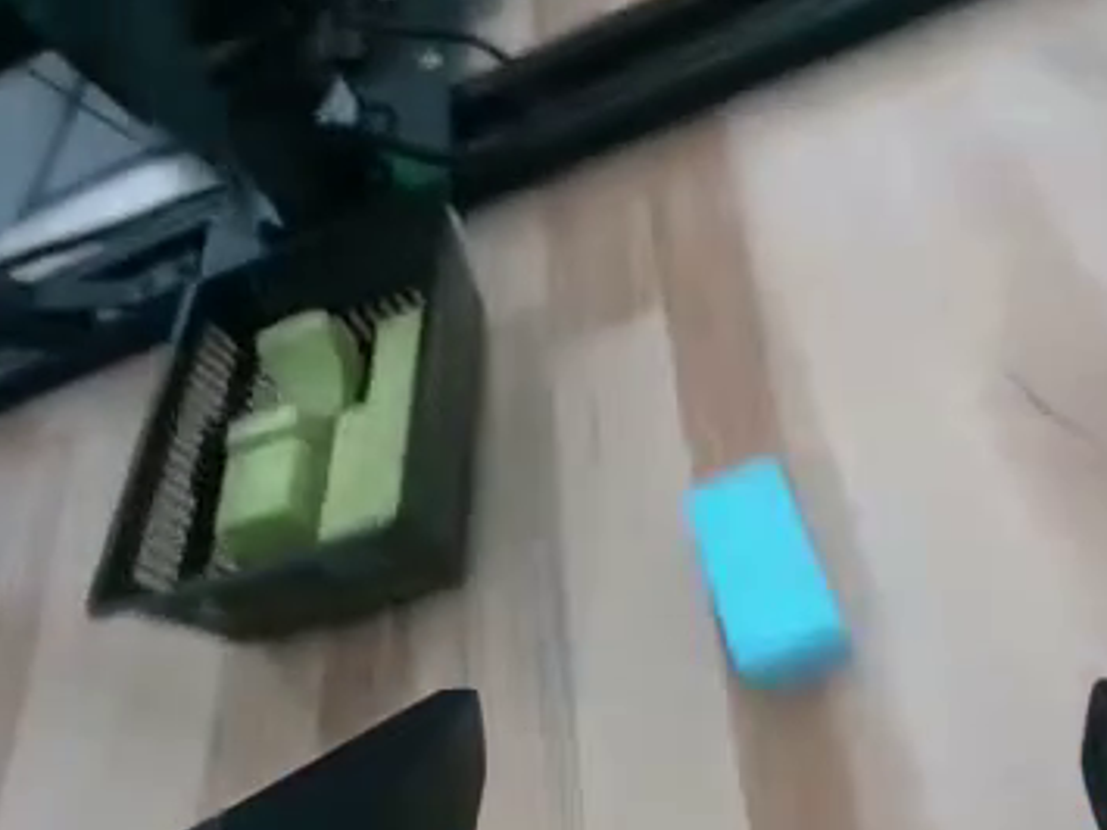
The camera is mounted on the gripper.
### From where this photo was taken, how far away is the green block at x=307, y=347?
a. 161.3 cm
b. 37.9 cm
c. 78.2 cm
b. 37.9 cm

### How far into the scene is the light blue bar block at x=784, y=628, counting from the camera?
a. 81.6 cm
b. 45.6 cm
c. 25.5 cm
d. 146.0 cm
c. 25.5 cm

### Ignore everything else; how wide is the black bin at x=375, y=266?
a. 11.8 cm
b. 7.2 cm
a. 11.8 cm

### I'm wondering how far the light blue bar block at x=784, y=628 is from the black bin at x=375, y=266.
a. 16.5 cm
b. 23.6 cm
b. 23.6 cm

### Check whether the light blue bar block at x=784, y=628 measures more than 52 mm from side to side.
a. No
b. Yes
a. No

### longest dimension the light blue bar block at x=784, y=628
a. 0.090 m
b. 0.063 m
b. 0.063 m

